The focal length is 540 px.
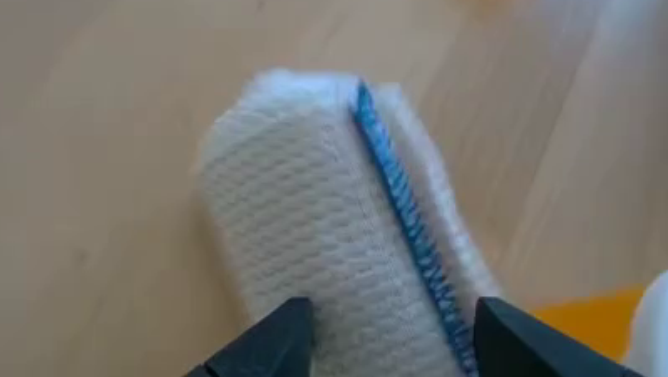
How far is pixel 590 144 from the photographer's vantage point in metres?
0.21

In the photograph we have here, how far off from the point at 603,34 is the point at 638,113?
36 mm

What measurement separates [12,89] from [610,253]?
0.20m

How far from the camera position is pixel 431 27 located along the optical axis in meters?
0.20

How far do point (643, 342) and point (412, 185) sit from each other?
60 millimetres

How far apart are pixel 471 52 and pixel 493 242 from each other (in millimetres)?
71

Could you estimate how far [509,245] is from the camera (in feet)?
0.60

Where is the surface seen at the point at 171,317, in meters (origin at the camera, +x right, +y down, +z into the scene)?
(-0.043, 0.034, 0.141)

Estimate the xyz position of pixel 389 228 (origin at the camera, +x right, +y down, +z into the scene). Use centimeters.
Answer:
(1.2, 0.9, 12.0)

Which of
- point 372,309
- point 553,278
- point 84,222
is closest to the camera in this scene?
point 372,309

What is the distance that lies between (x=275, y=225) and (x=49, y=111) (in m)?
0.07

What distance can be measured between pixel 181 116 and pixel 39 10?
0.05 meters

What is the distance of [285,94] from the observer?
12.3 centimetres

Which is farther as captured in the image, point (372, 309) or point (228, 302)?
point (228, 302)

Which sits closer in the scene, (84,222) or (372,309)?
(372,309)

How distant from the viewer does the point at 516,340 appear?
0.264ft

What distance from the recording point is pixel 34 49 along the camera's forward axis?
0.493 feet

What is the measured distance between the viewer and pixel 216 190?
129 millimetres

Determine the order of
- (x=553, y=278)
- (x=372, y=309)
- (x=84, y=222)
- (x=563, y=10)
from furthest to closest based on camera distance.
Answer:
(x=563, y=10) > (x=553, y=278) > (x=84, y=222) > (x=372, y=309)

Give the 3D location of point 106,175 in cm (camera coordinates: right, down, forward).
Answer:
(-6.2, -0.3, 14.7)

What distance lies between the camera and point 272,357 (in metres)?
0.08

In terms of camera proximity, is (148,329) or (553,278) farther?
(553,278)

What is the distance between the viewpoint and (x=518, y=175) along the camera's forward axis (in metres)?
0.19
